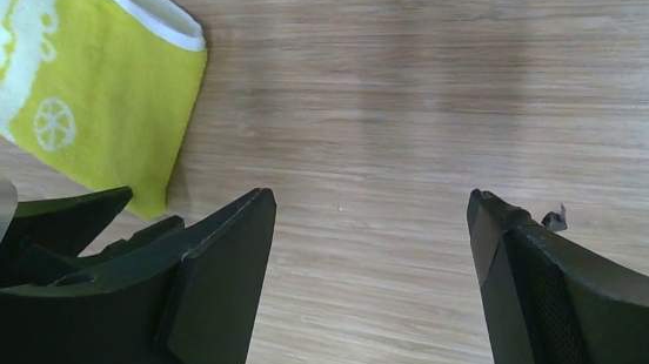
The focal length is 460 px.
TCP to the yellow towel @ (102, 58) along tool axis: 4.3 inches
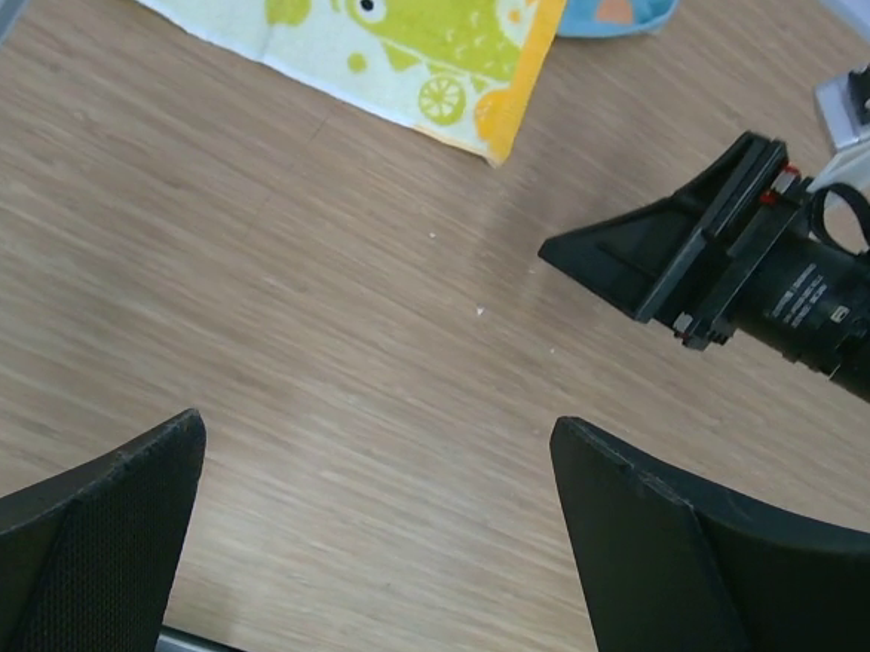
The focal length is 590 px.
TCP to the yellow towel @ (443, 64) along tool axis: 13.5 inches
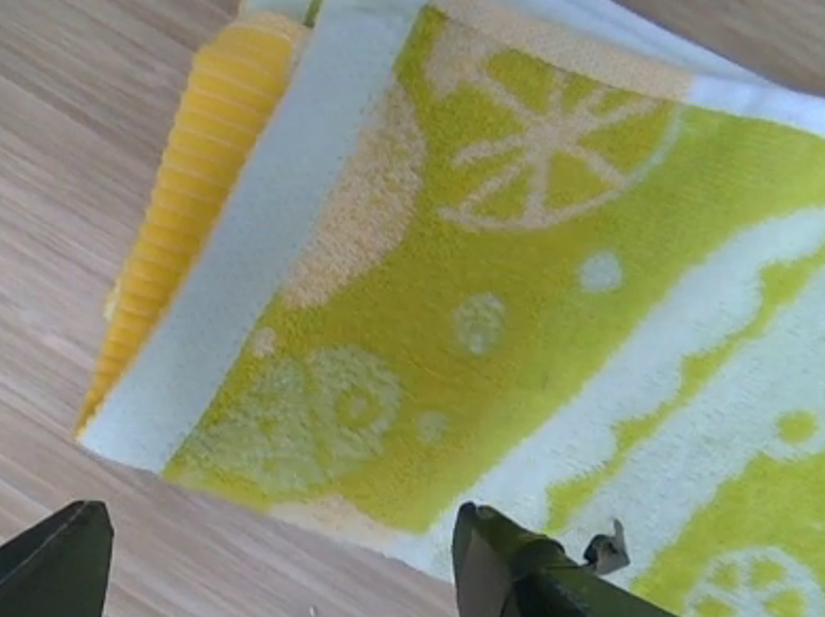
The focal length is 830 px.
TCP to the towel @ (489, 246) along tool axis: 2.4 inches
